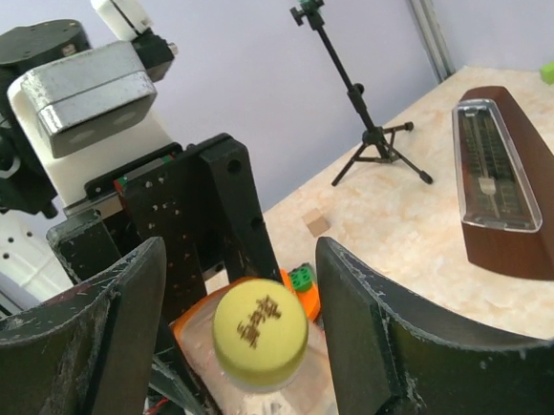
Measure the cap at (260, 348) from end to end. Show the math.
Actual span ≈ 3.1 cm
Endpoints: (260, 279), (260, 386)
Apparent span = 386 − 279 = 107 px
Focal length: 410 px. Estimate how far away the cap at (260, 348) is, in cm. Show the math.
Distance from the camera = focal length × actual span / apparent span = 410 × 3.1 / 107 = 11.9 cm
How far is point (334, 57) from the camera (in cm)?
63.5
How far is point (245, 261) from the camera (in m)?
0.205
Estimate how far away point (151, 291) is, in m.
0.120
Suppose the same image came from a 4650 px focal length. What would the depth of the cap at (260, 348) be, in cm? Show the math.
Distance from the camera = focal length × actual span / apparent span = 4650 × 3.1 / 107 = 134.7 cm
